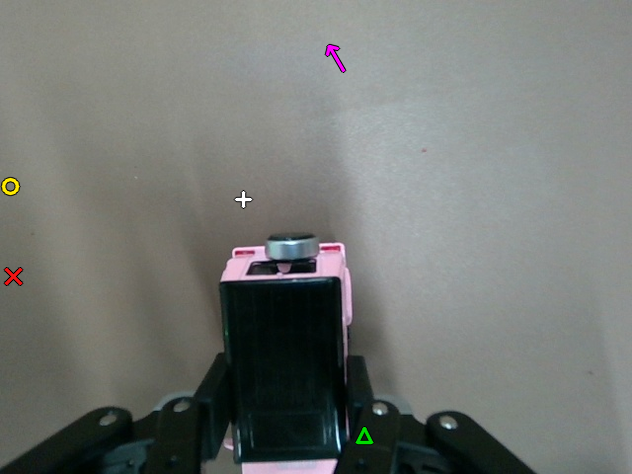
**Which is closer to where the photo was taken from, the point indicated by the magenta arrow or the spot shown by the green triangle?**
The spot shown by the green triangle.

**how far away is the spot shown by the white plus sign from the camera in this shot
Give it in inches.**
7.0 inches.

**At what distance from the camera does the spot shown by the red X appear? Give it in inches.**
7.2 inches.

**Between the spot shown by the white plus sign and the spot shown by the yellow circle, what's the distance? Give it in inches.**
4.3 inches.

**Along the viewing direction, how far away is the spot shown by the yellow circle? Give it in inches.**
7.0 inches.

